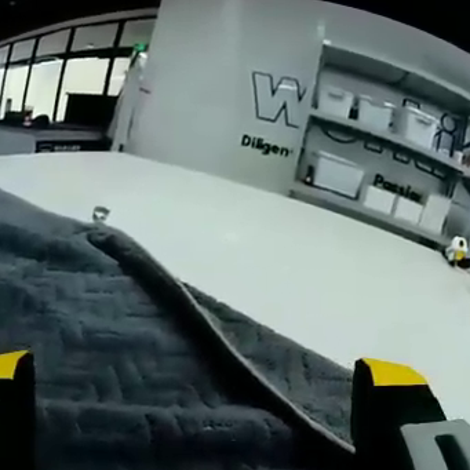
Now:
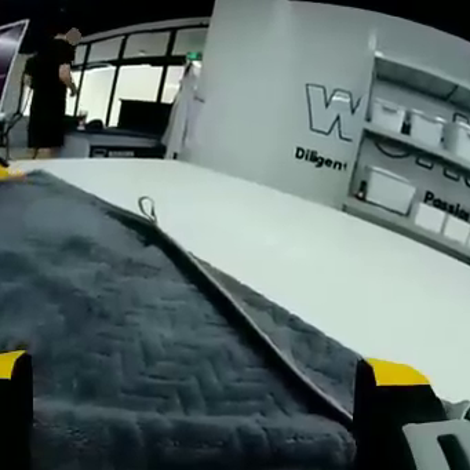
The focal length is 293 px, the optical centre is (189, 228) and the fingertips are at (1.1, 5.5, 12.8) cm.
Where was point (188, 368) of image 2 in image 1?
[117, 359]
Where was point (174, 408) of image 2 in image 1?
[120, 398]
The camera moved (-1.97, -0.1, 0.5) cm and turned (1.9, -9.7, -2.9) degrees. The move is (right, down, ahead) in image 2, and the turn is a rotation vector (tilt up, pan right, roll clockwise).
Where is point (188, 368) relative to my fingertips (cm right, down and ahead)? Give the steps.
Same point in image 1: (117, 359)
Lens distortion: too large to triangulate
Depth ≈ 17.1 cm
Right of the camera ≈ -0.1 cm
Down from the camera ≈ 8.9 cm
From the fingertips = (right, down, depth) - fingertips = (-0.1, 8.9, 17.1) - (1.1, 5.5, 12.8) = (-1.2, 3.4, 4.3) cm
If I closed now, would that point be between the fingertips? no
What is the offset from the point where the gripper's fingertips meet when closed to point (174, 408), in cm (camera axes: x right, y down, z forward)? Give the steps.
Same point in image 1: (120, 398)
Lens distortion: too large to triangulate
Depth ≈ 13.8 cm
Right of the camera ≈ -0.8 cm
Down from the camera ≈ 9.9 cm
From the fingertips = (right, down, depth) - fingertips = (-0.8, 9.9, 13.8) - (1.1, 5.5, 12.8) = (-1.9, 4.4, 1.0) cm
If I closed now, would that point be between the fingertips? no
